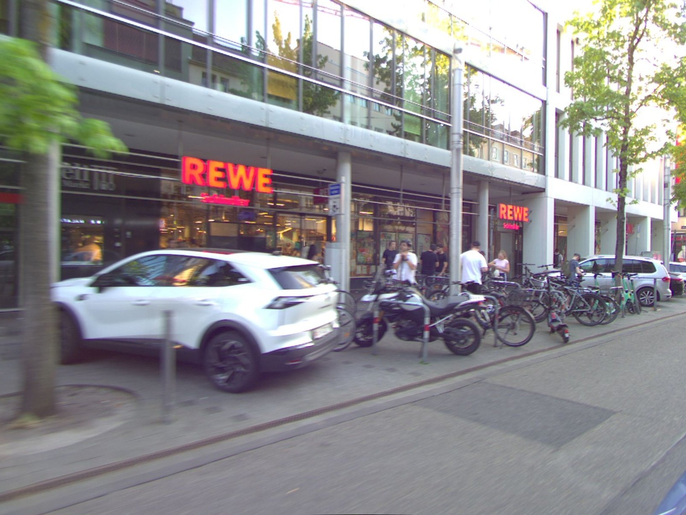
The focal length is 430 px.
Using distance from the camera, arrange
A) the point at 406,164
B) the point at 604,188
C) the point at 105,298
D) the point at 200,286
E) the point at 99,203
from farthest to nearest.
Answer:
1. the point at 604,188
2. the point at 406,164
3. the point at 99,203
4. the point at 105,298
5. the point at 200,286

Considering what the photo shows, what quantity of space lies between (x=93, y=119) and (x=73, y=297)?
2965 millimetres

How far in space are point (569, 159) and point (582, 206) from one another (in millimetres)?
3011

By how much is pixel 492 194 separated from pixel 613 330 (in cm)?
1027

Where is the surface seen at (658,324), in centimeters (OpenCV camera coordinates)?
(753, 154, 982)

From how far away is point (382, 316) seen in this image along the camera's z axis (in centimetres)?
695

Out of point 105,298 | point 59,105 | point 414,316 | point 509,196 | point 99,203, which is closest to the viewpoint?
point 59,105

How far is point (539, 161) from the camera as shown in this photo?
16.9 m

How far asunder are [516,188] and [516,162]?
123 centimetres

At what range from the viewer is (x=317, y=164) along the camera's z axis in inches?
501

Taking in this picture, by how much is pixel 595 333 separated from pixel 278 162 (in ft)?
30.1

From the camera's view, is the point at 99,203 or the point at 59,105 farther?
the point at 99,203

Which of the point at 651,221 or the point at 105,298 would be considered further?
the point at 651,221

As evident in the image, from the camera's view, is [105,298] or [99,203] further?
[99,203]

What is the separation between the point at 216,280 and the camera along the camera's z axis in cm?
521

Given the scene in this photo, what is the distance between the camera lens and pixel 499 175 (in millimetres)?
14958

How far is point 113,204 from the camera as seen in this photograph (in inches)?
427

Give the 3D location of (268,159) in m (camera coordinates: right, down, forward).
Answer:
(-2.11, -2.67, 12.19)

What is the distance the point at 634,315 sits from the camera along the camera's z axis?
11.4 meters

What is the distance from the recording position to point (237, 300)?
196 inches

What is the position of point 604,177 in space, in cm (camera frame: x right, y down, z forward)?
(1277, -374, 2012)

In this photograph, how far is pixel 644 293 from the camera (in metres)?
13.9

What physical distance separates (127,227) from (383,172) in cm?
752
